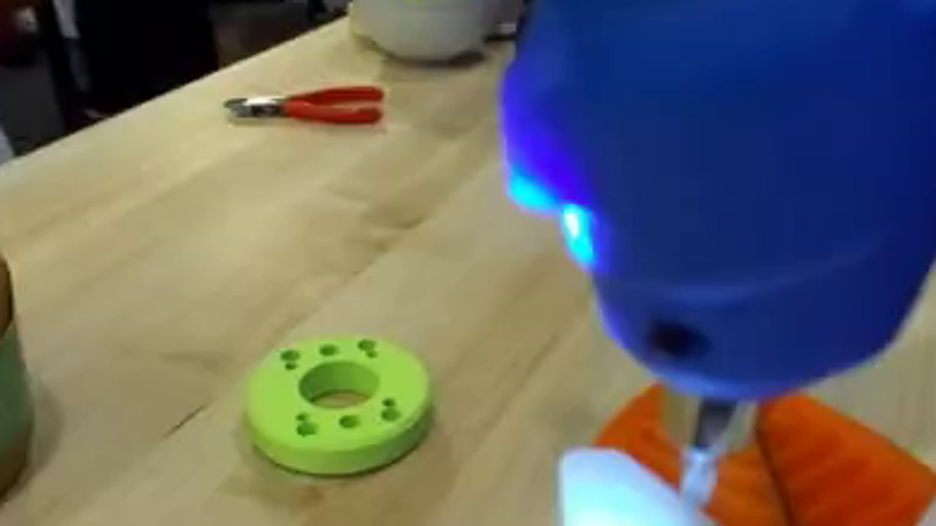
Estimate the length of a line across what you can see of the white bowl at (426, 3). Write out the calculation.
Real span ≈ 14.7 cm
Edges: (349, 9), (502, 9)
Span in the image = 502 - 349 = 153 px
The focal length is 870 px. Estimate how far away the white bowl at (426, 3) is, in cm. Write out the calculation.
Depth = focal length × real span / span in the image = 870 × 14.7 / 153 = 83.6 cm
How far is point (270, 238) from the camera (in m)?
0.58
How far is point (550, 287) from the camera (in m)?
0.54
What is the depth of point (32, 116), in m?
1.76
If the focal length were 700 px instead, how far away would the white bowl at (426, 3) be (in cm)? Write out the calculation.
Depth = focal length × real span / span in the image = 700 × 14.7 / 153 = 67.3 cm
